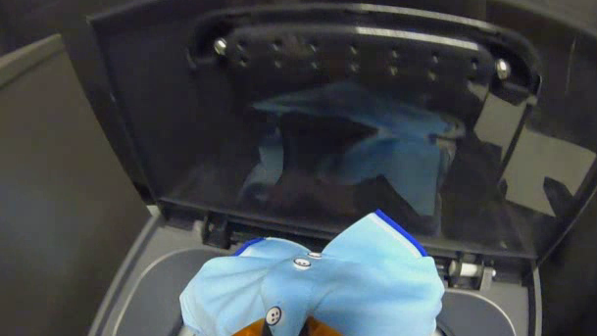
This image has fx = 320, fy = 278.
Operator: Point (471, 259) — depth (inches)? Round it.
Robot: 11in.
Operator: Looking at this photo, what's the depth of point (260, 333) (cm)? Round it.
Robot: 12cm.
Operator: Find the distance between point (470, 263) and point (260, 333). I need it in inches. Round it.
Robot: 9in.
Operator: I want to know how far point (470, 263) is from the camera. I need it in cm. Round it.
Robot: 27cm.
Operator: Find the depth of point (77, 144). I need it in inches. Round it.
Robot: 9in.
